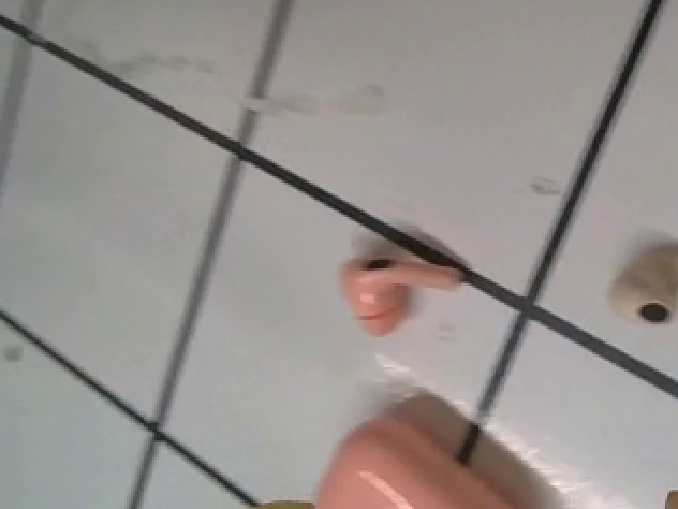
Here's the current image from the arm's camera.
Where in the image can you see a pink earbud? If it isn't there, say 'None'.
(393,284)
